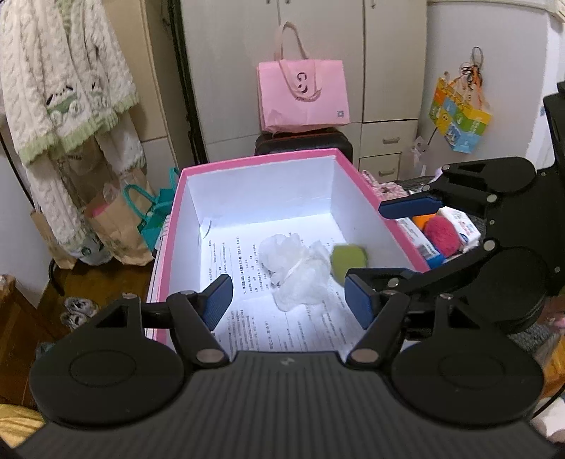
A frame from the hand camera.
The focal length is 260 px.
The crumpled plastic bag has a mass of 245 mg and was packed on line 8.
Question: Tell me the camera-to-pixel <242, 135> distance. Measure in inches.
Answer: About 40.7 inches

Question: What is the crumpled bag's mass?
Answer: The crumpled plastic bag has a mass of 245 mg.

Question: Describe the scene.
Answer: A black gripper reaches towards an open container in a cluttered room. The container holds a crumpled, whitish translucent plastic bag and a small green item. Cabinets, hanging bags, lacy cloth and assorted items surround it.

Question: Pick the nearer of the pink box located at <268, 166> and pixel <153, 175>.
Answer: The pink box located at <268, 166>

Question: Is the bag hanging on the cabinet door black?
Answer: No, it's pink.

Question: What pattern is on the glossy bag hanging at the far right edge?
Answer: It has a black and white zigzag pattern.

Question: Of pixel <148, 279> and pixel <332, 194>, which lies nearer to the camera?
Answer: Pixel <332, 194>

